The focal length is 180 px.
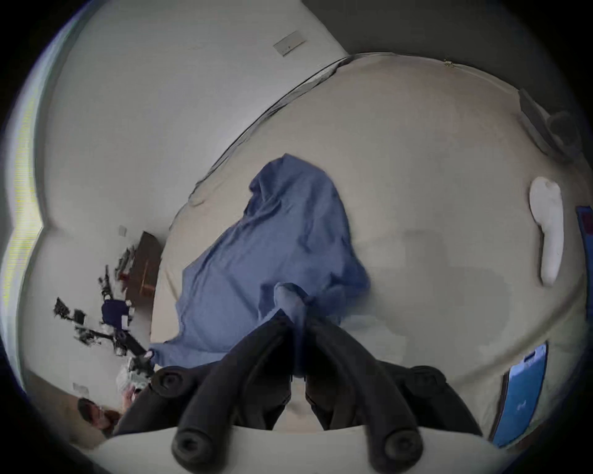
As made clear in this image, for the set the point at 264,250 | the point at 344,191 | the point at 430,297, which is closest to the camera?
the point at 430,297

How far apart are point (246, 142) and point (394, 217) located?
0.868m

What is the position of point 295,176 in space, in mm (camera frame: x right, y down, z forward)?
(-3, -140, 390)

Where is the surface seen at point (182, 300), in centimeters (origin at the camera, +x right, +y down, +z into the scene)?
(-43.1, 24.0, 55.1)

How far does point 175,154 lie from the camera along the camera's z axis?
95.3cm

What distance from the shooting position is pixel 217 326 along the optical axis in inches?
14.27

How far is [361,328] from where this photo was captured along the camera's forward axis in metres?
0.191

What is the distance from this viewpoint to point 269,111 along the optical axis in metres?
0.821

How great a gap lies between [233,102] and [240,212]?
32.66 inches

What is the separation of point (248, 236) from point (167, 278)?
80.9 cm

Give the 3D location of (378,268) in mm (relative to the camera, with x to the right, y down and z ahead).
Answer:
(106, 41, 209)

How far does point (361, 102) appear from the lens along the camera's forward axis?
36.3 centimetres

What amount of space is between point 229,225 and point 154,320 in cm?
100.0

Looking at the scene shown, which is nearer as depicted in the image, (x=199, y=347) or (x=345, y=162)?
(x=345, y=162)

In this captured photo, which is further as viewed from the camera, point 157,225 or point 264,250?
point 157,225

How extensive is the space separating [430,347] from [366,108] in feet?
1.615

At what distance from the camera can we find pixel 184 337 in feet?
1.435

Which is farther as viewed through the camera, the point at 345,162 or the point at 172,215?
the point at 172,215

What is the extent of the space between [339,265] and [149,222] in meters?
1.854

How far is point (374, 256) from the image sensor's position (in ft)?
0.716

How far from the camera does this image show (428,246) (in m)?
0.176

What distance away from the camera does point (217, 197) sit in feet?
2.334

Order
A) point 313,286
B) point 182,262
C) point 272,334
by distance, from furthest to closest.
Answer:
point 182,262
point 313,286
point 272,334
